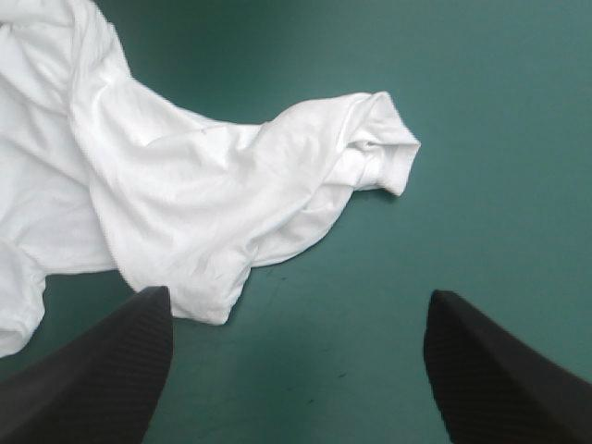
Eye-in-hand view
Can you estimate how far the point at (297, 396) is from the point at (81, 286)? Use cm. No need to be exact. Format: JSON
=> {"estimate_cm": 21}
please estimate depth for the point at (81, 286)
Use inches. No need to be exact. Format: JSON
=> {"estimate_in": 16}
